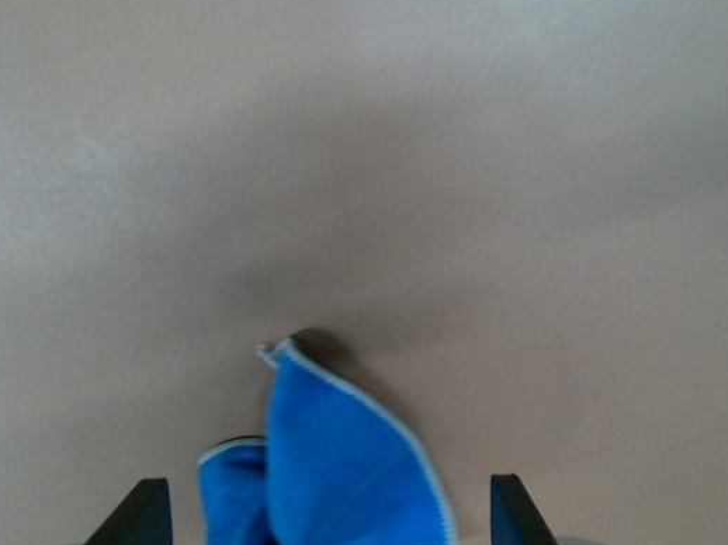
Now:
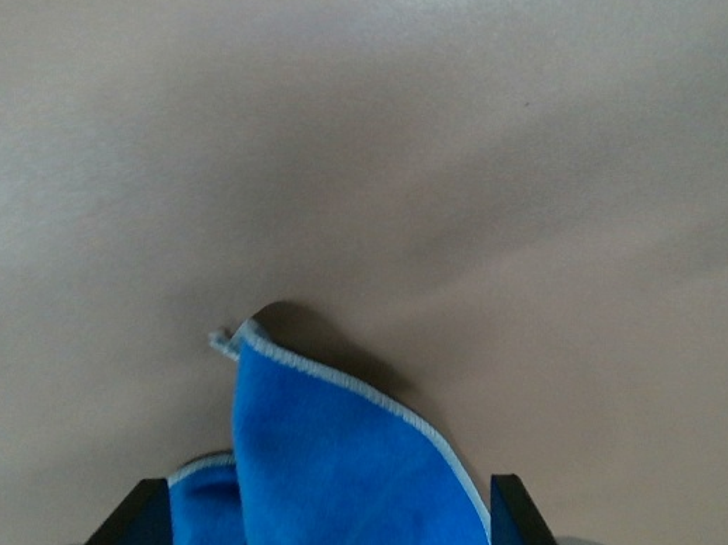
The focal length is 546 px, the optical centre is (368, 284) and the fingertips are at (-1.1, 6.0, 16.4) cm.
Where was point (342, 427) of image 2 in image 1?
[347, 422]
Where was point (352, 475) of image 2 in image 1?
[350, 457]
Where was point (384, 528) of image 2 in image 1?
[368, 507]
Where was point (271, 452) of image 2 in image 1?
[294, 434]
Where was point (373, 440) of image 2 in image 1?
[368, 435]
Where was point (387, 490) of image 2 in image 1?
[374, 474]
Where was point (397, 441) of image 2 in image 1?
[385, 439]
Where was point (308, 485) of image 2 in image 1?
[319, 460]
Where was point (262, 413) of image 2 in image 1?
[290, 405]
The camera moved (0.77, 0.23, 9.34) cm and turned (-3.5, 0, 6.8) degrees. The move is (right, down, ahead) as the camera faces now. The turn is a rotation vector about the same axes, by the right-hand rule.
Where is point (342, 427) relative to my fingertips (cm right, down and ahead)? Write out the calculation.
Match in image 1: (347, 422)
Lens distortion: small
Corrected for the turn = (347, 422) rotated by (3.5, 0, -6.8) degrees = (362, 389)
Shift in y = 389 − 427 = -38 px
Pixels from centre = 389 − 284 = 105 px
Depth = (focal length × move down − pixels from centre × move ahead) / shift = (546 × 0.23 − 105 × 9.34) / (-38) = (125.58 − 980.7) / (-38) = -855.12 / (-38) = 22.5 cm
Right of the camera = (x − centre x) × depth / focal length = (342 − 368) × 22.5 / 546 = -1.1 cm
Down from the camera = (y − centre y) × depth / focal length = (427 − 284) × 22.5 / 546 = 5.9 cm
Offset = (right, down, depth) − fingertips = (-1.1, 5.9, 22.5) − (-1.1, 6.0, 16.4) = (0.0, -0.1, 6.1) cm
Between the fingers? no
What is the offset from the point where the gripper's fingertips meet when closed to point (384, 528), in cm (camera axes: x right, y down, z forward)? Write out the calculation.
Match in image 1: (368, 507)
Lens distortion: small
Corrected for the turn = (368, 507) rotated by (3.5, 0, -6.8) degrees = (392, 468)
Shift in y = 468 − 528 = -60 px
Pixels from centre = 468 − 284 = 184 px
Depth = (focal length × move down − pixels from centre × move ahead) / shift = (546 × 0.23 − 184 × 9.34) / (-60) = (125.58 − 1718.56) / (-60) = -1592.98 / (-60) = 26.5 cm
Right of the camera ≈ 0.8 cm
Down from the camera ≈ 12.0 cm
Offset = (right, down, depth) − fingertips = (0.8, 12.0, 26.5) − (-1.1, 6.0, 16.4) = (1.9, 6.0, 10.1) cm
Between the fingers? no
